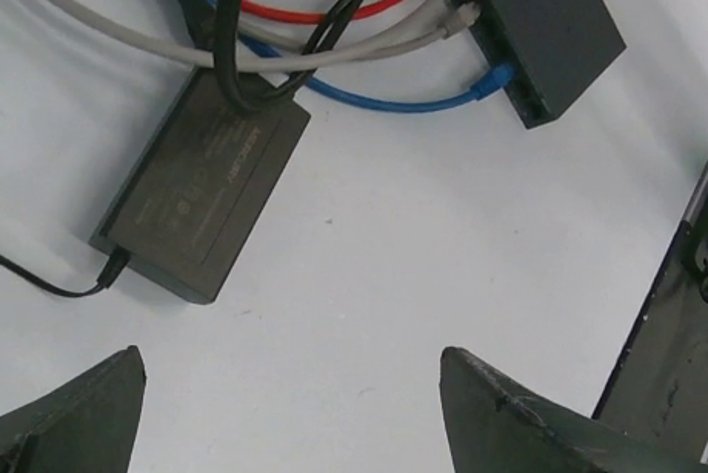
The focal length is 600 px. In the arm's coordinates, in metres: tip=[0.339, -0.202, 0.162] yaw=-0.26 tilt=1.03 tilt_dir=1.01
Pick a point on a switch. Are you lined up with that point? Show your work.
Switch: pixel (553, 13)
Where the gripper would land, going straight down: (154, 343)
Error right in the picture: about 0.259 m
Error up in the picture: about 0.215 m
Picture right, in the arm's axes = (cos(yaw), sin(yaw)) = (cos(-0.26), sin(-0.26)) = (0.966, -0.257)
Picture up, in the arm's axes = (-sin(yaw), cos(yaw)) = (0.257, 0.966)
Move = error right * picture right + error up * picture up = 0.259 * (0.966, -0.257) + 0.215 * (0.257, 0.966) = (0.305, 0.141) m
Target = tip + move = (0.339, -0.202) + (0.305, 0.141) = (0.644, -0.061) m
Length of the move = sqrt(0.305^2 + 0.141^2) = 0.336 m
Lined up (within 0.02 m)? 0.336 >= 0.02, so no
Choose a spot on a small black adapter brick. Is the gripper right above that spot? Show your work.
Small black adapter brick: pixel (202, 187)
Where the gripper would land, going straight down: (154, 343)
Error right in the picture: about 0.013 m
Error up in the picture: about 0.071 m
Picture right, in the arm's axes = (cos(yaw), sin(yaw)) = (cos(-0.26), sin(-0.26)) = (0.966, -0.257)
Picture up, in the arm's axes = (-sin(yaw), cos(yaw)) = (0.257, 0.966)
Move = error right * picture right + error up * picture up = 0.013 * (0.966, -0.257) + 0.071 * (0.257, 0.966) = (0.031, 0.065) m
Target = tip + move = (0.339, -0.202) + (0.031, 0.065) = (0.370, -0.137) m
Length of the move = sqrt(0.031^2 + 0.065^2) = 0.072 m
Lined up (within 0.02 m)? 0.072 >= 0.02, so no
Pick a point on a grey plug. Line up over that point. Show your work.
Grey plug: pixel (460, 16)
Where the gripper would land, going straight down: (154, 343)
Error right in the picture: about 0.186 m
Error up in the picture: about 0.200 m
Picture right, in the arm's axes = (cos(yaw), sin(yaw)) = (cos(-0.26), sin(-0.26)) = (0.966, -0.257)
Picture up, in the arm's axes = (-sin(yaw), cos(yaw)) = (0.257, 0.966)
Move = error right * picture right + error up * picture up = 0.186 * (0.966, -0.257) + 0.200 * (0.257, 0.966) = (0.231, 0.145) m
Target = tip + move = (0.339, -0.202) + (0.231, 0.145) = (0.570, -0.057) m
Length of the move = sqrt(0.231^2 + 0.145^2) = 0.273 m
Lined up before moving (within 0.02 m)? 0.273 >= 0.02, so no
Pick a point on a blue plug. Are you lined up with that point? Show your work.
Blue plug: pixel (494, 74)
Where the gripper would land, going straight down: (154, 343)
Error right in the picture: about 0.212 m
Error up in the picture: about 0.167 m
Picture right, in the arm's axes = (cos(yaw), sin(yaw)) = (cos(-0.26), sin(-0.26)) = (0.966, -0.257)
Picture up, in the arm's axes = (-sin(yaw), cos(yaw)) = (0.257, 0.966)
Move = error right * picture right + error up * picture up = 0.212 * (0.966, -0.257) + 0.167 * (0.257, 0.966) = (0.248, 0.107) m
Target = tip + move = (0.339, -0.202) + (0.248, 0.107) = (0.587, -0.095) m
Length of the move = sqrt(0.248^2 + 0.107^2) = 0.270 m
Lined up (within 0.02 m)? 0.270 >= 0.02, so no
